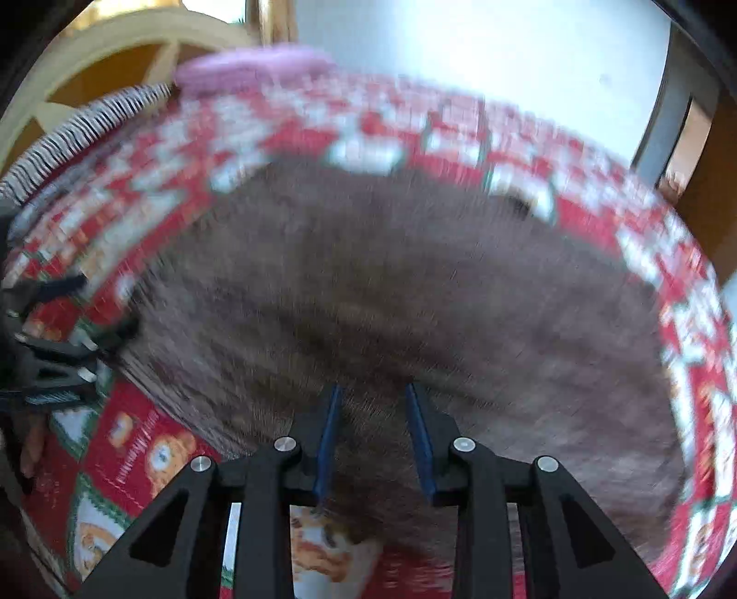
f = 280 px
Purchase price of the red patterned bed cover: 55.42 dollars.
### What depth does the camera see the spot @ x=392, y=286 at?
16.6 cm

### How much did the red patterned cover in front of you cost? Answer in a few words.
55.42 dollars

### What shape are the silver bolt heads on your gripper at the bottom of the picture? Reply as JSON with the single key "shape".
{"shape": "round"}

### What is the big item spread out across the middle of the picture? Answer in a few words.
A dark brown piece of fabric

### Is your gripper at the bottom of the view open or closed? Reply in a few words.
It is open

